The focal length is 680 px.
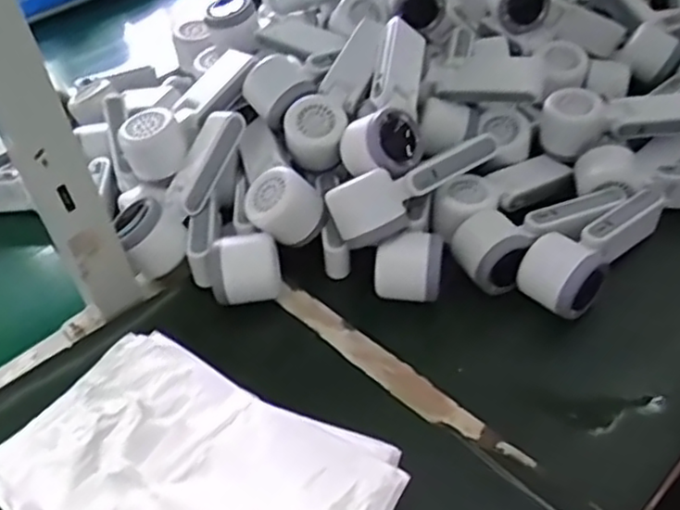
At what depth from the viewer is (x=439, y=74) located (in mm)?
689

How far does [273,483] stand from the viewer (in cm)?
42.7

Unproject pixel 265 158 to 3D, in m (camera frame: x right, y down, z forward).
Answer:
(-0.069, -0.090, 0.633)

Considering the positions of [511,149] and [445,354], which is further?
[511,149]

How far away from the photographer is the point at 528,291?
0.575 meters

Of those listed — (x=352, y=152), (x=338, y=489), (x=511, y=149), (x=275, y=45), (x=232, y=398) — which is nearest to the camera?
(x=338, y=489)

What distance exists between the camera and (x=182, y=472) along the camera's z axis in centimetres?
42.6

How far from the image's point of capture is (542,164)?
2.224ft

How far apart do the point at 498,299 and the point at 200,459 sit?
0.939 ft

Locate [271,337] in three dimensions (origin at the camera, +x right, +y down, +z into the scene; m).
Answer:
(-0.058, 0.071, 0.581)

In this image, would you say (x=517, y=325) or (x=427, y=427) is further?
(x=517, y=325)

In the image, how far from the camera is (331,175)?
652mm

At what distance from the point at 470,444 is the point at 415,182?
0.223 meters

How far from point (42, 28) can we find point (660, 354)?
1.111m

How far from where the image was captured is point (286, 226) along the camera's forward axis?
587 mm

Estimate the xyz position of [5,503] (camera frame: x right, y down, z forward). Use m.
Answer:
(-0.211, 0.157, 0.429)

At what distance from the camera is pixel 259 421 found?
0.465 m

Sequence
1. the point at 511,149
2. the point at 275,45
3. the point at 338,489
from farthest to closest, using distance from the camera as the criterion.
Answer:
the point at 275,45, the point at 511,149, the point at 338,489

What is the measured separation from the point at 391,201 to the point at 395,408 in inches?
6.81

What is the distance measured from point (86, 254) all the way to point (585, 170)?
17.93 inches

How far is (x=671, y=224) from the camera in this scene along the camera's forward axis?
2.132 ft

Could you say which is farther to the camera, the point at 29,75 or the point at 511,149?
the point at 511,149

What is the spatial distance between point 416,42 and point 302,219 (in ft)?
0.672
